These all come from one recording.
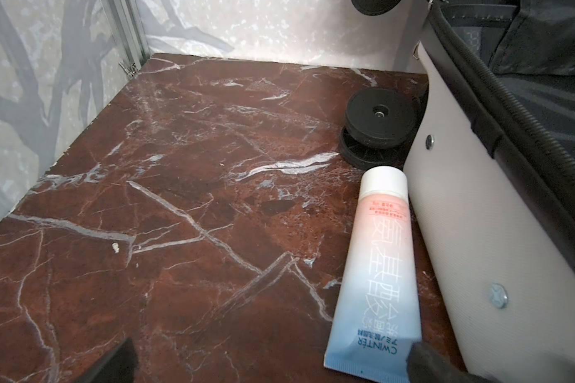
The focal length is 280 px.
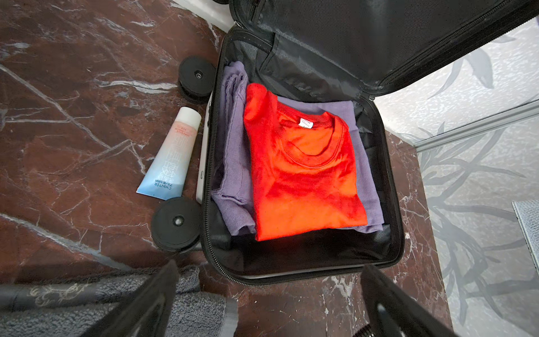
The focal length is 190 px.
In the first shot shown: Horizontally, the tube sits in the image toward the right.
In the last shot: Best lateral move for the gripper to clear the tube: right.
